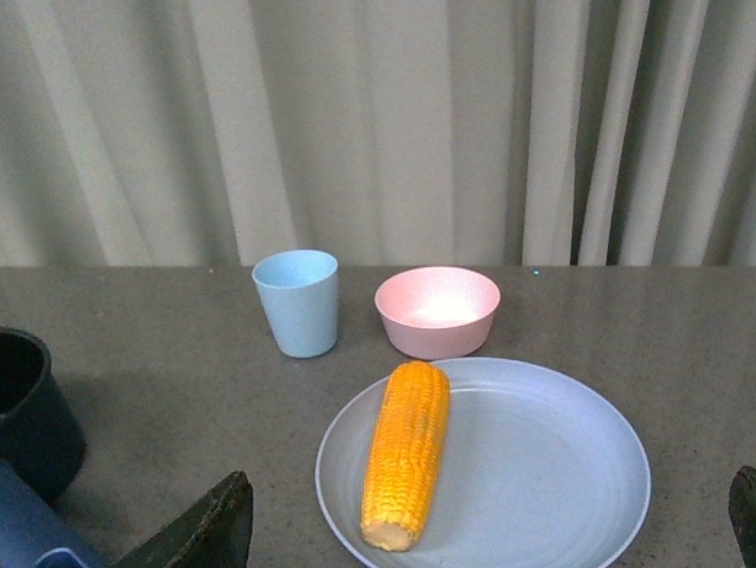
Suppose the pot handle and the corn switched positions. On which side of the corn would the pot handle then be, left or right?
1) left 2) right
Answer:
2
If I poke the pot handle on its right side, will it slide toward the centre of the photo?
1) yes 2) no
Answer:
2
